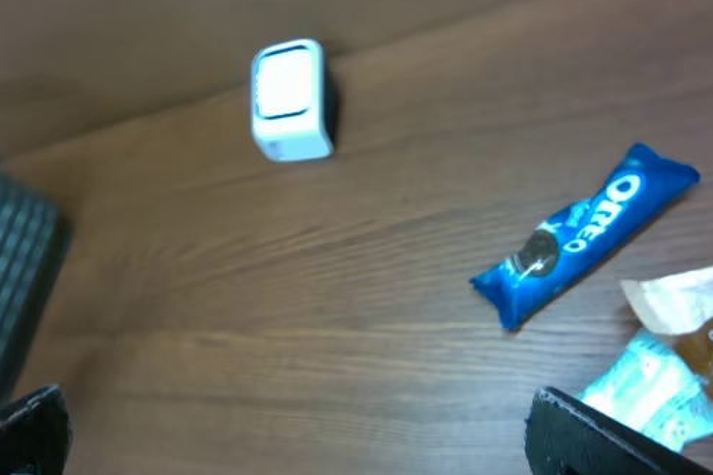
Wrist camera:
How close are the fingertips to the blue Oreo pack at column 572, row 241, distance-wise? ~15.0 inches
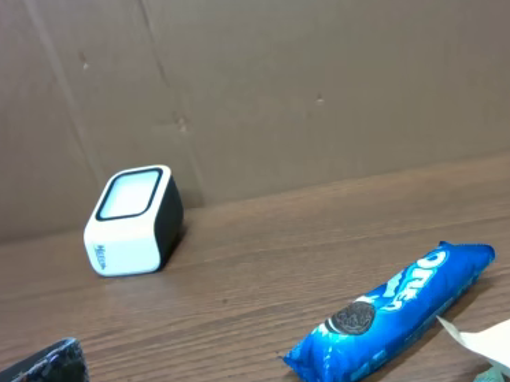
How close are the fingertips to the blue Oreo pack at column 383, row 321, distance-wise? ~9.3 inches
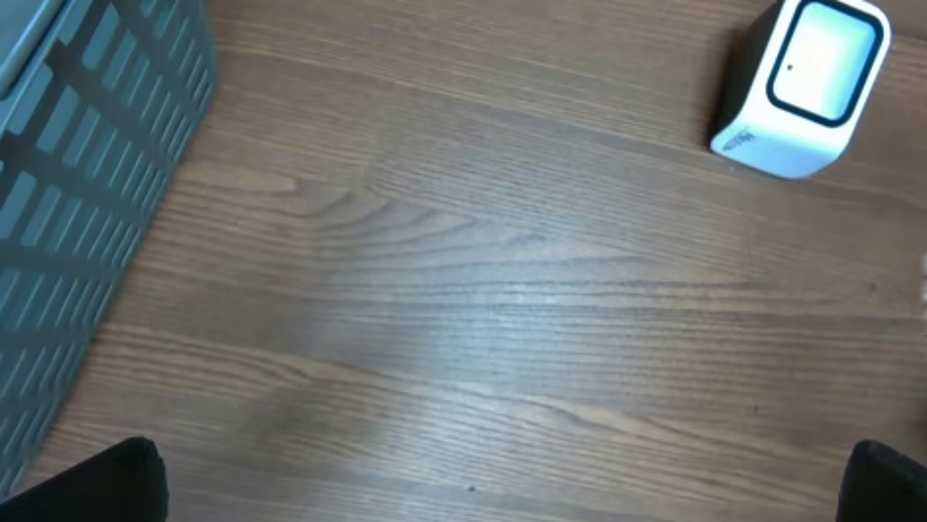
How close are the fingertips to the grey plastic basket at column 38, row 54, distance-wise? ~7.5 inches
